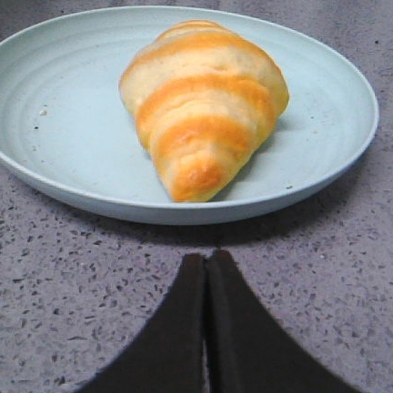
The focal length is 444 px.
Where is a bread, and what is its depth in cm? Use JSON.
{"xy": [203, 107], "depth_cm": 19.2}
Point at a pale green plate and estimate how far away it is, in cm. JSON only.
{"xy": [54, 151], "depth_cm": 21.4}
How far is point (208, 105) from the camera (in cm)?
19.2
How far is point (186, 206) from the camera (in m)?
0.16
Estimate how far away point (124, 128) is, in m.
0.23
